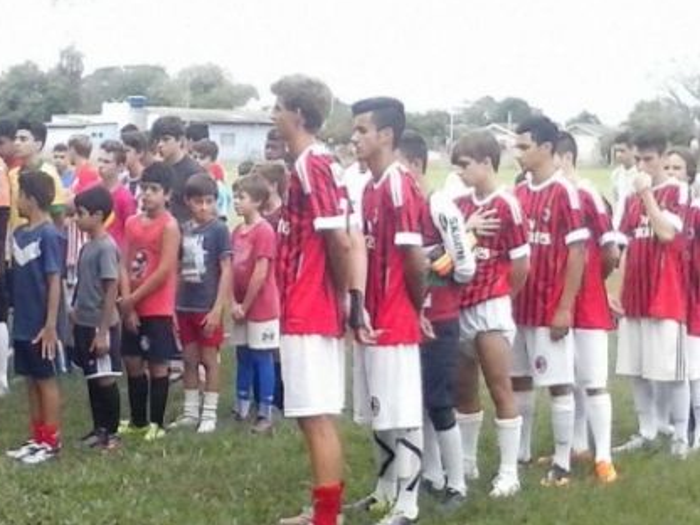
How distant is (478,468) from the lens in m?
8.14

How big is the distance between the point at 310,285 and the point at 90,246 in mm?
2617

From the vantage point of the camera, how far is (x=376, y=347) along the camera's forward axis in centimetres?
648

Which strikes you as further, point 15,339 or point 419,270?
point 15,339

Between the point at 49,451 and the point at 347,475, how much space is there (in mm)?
1887

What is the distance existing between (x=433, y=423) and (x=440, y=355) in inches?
14.3

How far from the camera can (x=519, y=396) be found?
8365mm

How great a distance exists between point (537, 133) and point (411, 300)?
171 centimetres

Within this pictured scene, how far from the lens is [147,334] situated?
897 cm

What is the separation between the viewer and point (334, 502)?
20.5ft

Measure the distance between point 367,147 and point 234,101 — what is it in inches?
2887

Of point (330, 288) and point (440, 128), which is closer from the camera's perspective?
point (330, 288)

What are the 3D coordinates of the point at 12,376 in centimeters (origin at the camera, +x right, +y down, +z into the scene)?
(-287, 97, 1101)

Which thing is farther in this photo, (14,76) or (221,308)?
(14,76)

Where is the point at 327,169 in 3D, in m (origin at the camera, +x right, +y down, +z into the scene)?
(-0.11, -0.44, 6.16)

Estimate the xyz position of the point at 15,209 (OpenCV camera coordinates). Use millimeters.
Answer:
(-2628, -418, 10179)

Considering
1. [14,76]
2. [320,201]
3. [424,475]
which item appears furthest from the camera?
[14,76]

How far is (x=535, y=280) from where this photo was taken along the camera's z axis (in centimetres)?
794

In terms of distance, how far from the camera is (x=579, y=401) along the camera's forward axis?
8729 mm

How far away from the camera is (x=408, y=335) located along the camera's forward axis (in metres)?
6.52

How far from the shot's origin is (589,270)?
805 centimetres

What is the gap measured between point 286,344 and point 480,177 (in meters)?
1.95

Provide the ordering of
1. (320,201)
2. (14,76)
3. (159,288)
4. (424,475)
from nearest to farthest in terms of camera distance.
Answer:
(320,201)
(424,475)
(159,288)
(14,76)
